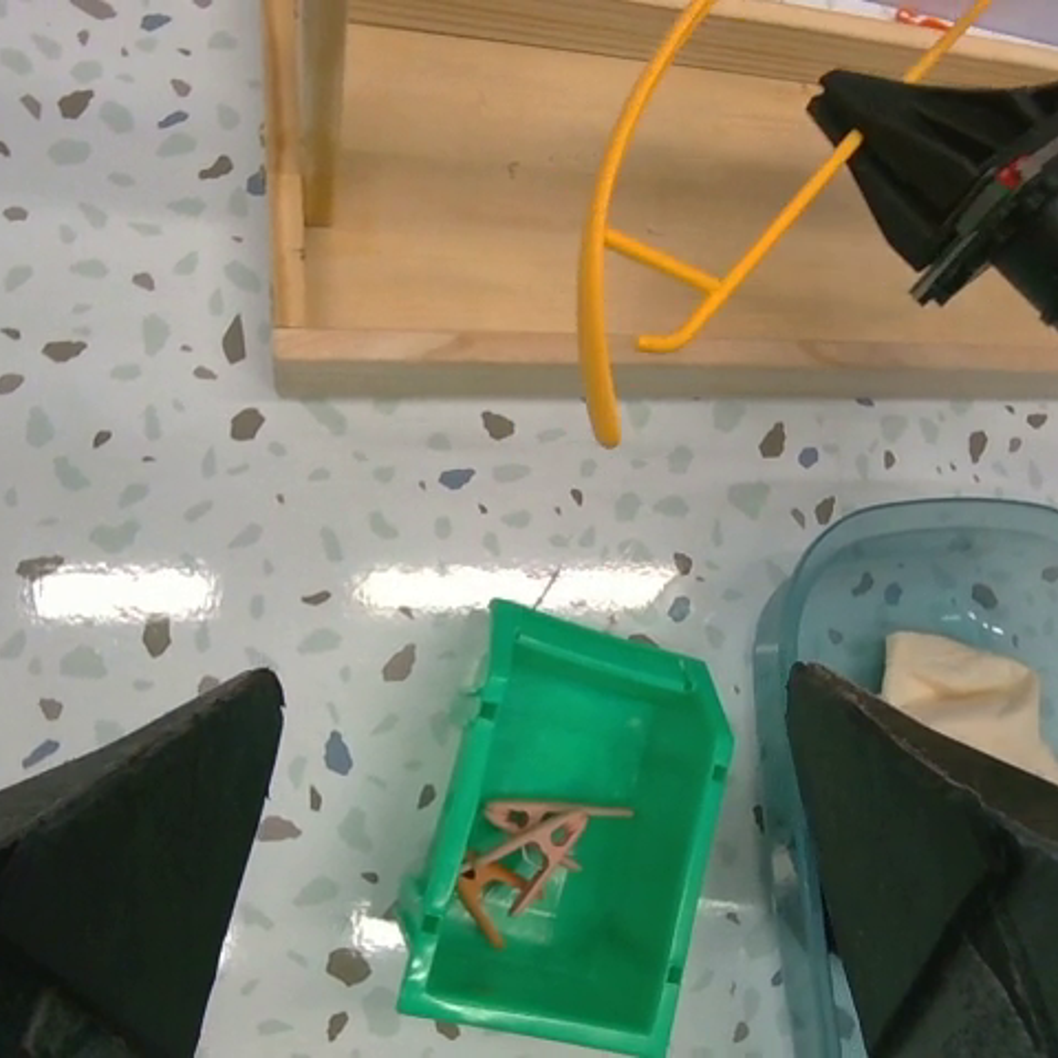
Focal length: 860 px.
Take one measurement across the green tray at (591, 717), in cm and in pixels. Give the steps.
Physical span ≈ 12.2 cm
Opposite edges: (443, 804), (706, 862)
Span in pixels = √((706 - 443)² + (862 - 804)²) = 269 px
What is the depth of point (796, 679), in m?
0.142
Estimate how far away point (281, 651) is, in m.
0.424
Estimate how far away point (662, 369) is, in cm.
46.3
